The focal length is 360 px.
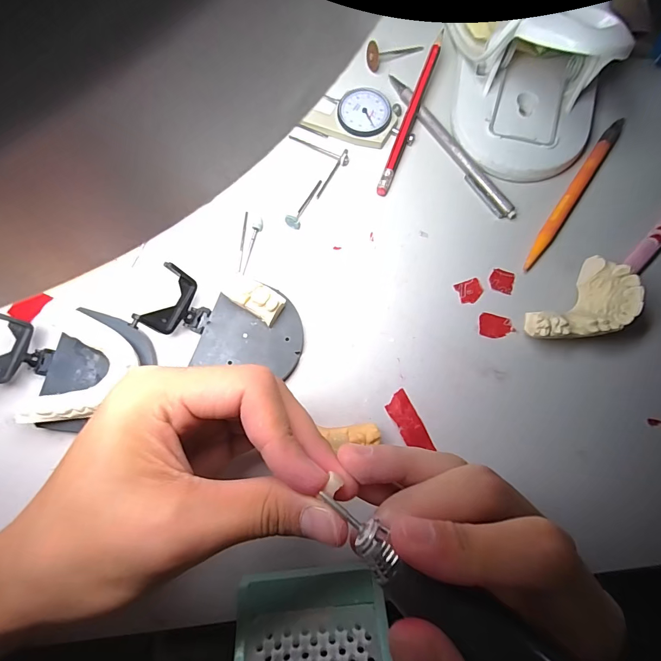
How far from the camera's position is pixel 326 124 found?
0.846 feet

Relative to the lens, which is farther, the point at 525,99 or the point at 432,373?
the point at 525,99

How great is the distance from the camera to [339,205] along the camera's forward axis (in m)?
0.25

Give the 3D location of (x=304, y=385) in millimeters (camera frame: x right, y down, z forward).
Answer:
(-16, 34, 224)

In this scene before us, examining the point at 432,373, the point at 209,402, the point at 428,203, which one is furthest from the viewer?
the point at 428,203

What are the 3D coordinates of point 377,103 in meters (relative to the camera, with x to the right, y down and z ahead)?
(0.033, -0.162, 0.257)

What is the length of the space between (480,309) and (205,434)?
0.18 m

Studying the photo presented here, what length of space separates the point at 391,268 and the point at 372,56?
0.539ft

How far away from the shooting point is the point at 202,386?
0.431ft

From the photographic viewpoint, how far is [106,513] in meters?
0.12

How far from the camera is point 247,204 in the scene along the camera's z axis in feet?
0.82

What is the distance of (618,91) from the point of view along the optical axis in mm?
274

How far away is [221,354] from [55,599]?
0.13 metres

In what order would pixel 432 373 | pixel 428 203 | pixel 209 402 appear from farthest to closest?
pixel 428 203
pixel 432 373
pixel 209 402

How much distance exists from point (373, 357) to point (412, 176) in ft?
0.44

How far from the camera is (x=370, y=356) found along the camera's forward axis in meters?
0.23

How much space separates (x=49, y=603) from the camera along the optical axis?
115mm

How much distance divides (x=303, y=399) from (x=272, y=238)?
110 mm

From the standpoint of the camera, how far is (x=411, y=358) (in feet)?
0.75

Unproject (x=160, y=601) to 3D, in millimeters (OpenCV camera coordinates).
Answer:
(-94, 150, 199)

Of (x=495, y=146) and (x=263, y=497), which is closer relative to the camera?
(x=263, y=497)

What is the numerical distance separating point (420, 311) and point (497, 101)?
0.16 metres

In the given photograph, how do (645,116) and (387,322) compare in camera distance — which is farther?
(645,116)
